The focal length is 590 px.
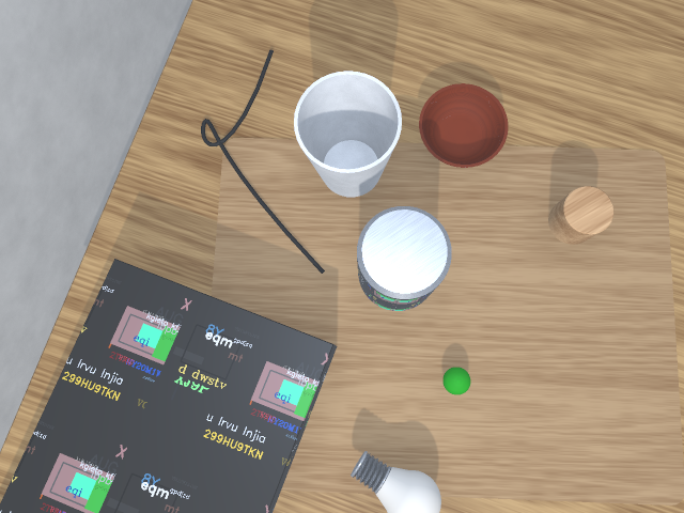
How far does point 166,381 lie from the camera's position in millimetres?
493

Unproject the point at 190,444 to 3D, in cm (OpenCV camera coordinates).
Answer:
(-12.2, 15.2, 48.3)

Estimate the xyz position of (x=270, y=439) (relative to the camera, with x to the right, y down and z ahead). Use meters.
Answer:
(-0.057, 0.149, 0.481)

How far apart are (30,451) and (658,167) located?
621mm

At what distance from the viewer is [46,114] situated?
31.84 inches

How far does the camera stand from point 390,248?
45.5cm

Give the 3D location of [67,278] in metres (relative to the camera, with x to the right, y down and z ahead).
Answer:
(-0.454, 0.036, 0.994)

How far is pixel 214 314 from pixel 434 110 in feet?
0.939

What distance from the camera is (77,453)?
48.5 centimetres

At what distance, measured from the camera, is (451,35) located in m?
0.606

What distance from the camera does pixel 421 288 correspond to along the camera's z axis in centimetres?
44.9

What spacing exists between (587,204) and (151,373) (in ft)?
1.325

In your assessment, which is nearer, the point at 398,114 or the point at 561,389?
the point at 398,114

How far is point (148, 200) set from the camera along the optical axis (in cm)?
58.6

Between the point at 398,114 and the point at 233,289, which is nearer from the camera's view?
the point at 398,114

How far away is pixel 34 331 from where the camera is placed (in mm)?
950

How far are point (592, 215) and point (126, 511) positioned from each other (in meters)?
0.463

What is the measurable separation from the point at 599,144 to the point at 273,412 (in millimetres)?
404

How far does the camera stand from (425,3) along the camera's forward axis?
614 mm

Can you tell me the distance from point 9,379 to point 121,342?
0.549 m
